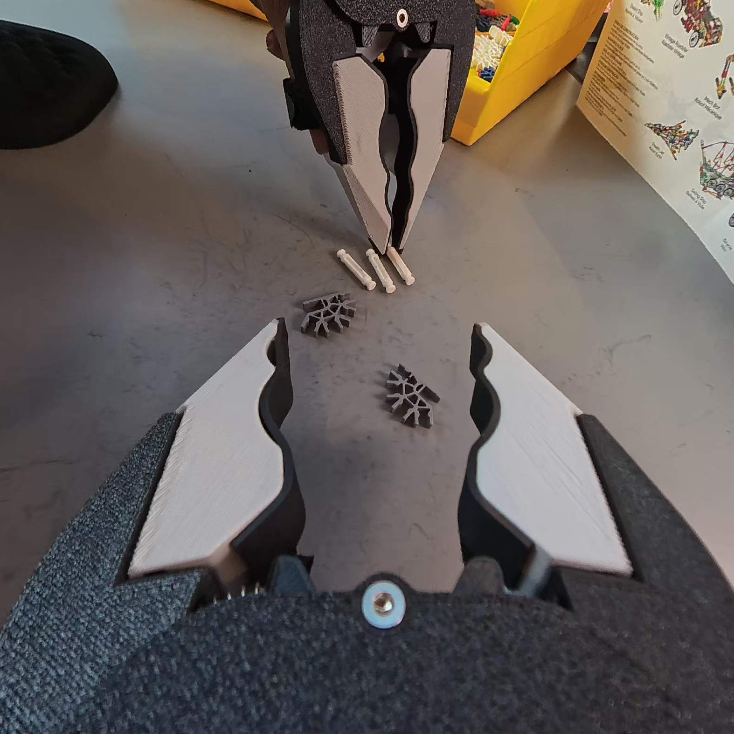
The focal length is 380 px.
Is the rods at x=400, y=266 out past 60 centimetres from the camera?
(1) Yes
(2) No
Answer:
(2) No
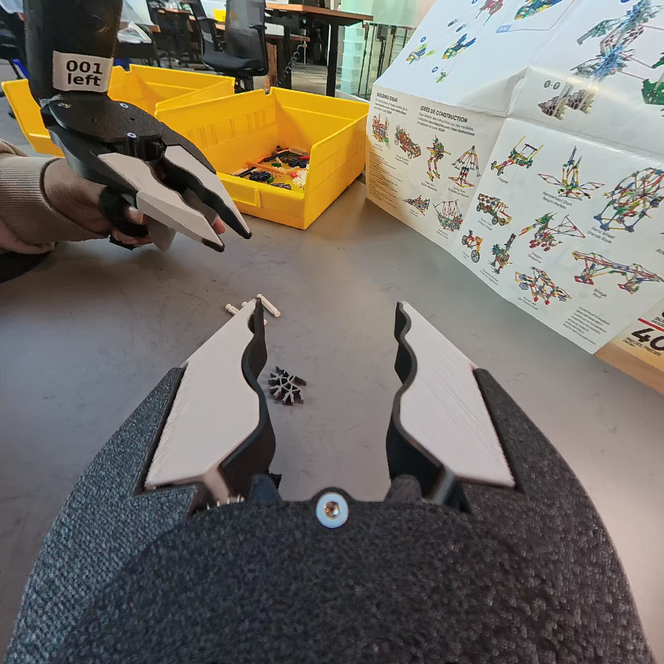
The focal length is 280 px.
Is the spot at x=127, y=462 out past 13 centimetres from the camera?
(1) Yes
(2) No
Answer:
(2) No
